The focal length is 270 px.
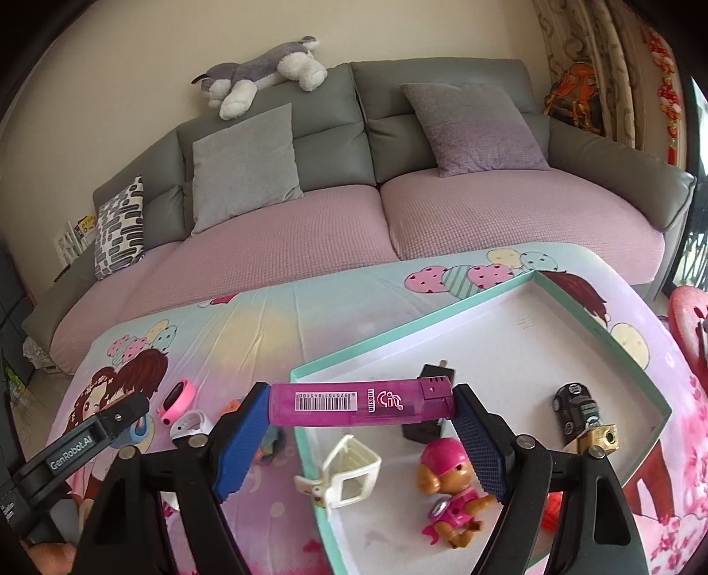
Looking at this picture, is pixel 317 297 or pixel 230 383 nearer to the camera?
pixel 230 383

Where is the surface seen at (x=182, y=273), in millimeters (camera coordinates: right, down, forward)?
(-441, -98, 571)

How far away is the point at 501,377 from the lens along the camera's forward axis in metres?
0.217

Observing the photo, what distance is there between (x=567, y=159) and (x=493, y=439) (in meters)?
1.104

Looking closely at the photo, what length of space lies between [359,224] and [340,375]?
0.381m

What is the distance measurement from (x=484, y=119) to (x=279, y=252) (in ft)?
2.405

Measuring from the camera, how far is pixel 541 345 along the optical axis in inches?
8.97

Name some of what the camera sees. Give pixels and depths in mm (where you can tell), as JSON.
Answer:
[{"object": "white watch", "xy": [192, 424]}, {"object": "pink watch", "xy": [176, 400], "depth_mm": 240}, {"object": "magenta lighter", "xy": [361, 405], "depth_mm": 105}, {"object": "cream clip", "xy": [349, 469], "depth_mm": 151}, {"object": "small black toy car", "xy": [575, 408], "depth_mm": 150}, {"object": "blanket", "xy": [265, 327], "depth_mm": 341}]

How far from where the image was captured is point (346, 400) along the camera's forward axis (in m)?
0.107

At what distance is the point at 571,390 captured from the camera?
0.549 ft

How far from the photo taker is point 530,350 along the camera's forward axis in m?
0.226

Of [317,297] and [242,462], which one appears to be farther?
[317,297]

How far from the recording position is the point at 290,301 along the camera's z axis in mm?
372

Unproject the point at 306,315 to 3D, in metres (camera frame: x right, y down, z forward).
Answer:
(-0.067, 0.004, 0.342)

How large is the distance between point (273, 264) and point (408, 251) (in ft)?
0.818

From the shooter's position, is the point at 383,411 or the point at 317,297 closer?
the point at 383,411

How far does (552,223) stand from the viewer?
41.5cm

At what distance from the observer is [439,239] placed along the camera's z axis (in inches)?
17.98
